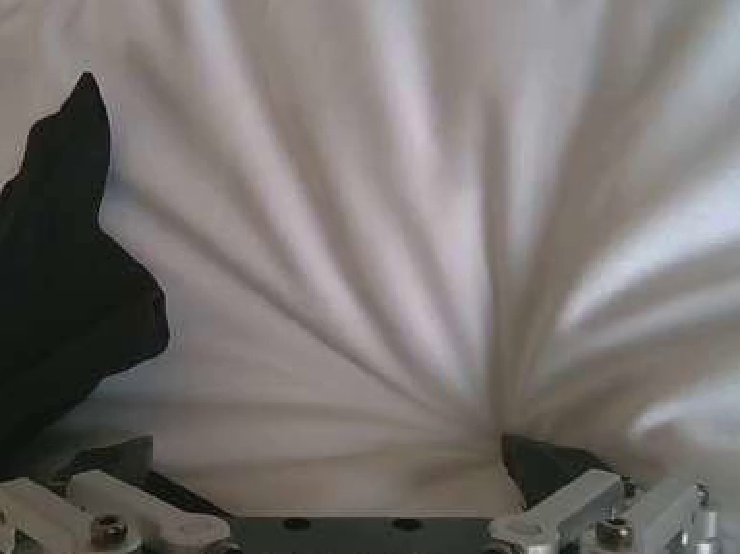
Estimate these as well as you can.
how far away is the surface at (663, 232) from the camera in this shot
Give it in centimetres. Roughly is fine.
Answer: 19 centimeters
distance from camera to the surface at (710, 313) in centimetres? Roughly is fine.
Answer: 18 centimeters
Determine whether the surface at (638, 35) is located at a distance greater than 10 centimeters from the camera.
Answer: Yes
